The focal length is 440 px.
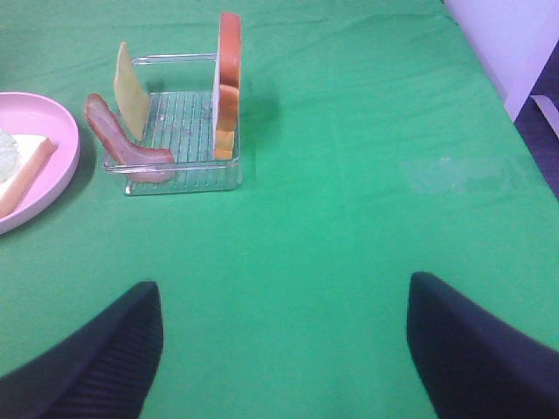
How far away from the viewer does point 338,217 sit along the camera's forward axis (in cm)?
44.3

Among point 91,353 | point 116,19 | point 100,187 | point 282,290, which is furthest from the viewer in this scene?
point 116,19

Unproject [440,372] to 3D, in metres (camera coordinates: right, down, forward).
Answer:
(0.037, 0.041, 0.101)

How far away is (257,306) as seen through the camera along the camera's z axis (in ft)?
1.247

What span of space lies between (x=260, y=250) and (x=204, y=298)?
0.226 ft

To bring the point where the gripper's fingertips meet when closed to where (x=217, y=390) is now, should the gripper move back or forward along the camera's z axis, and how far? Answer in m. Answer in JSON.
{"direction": "forward", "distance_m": 0.217}

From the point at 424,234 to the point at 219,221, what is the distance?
0.202 m

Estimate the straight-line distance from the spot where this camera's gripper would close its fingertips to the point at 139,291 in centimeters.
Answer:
3.8

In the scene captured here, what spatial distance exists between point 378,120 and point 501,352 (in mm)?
481

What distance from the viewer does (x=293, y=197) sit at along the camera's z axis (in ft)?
1.507

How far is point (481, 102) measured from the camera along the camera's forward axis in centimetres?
56.0

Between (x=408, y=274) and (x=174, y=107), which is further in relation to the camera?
(x=174, y=107)

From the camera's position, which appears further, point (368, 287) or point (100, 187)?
point (100, 187)

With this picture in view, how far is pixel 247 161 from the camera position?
494 millimetres

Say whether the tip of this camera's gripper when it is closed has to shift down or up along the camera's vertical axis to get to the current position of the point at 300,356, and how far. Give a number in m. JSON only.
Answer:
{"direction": "down", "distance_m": 0.099}

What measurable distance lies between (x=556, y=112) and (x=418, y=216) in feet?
4.584

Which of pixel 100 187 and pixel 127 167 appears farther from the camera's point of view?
pixel 100 187

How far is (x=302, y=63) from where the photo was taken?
61.5 centimetres

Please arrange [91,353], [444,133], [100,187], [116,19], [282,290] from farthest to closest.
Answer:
[116,19]
[444,133]
[100,187]
[282,290]
[91,353]

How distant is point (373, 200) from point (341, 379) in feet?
0.610

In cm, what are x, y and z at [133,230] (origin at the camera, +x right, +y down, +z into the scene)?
(-14.5, 3.5, 43.3)

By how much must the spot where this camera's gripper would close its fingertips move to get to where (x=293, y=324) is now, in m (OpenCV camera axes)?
(0.011, 0.079, 0.250)

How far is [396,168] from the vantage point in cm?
48.6

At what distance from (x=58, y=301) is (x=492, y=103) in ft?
1.758

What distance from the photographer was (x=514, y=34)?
1.956 ft

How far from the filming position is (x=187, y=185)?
46.3 cm

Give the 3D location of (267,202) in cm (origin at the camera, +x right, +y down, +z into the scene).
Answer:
(-1.2, 0.9, 45.5)
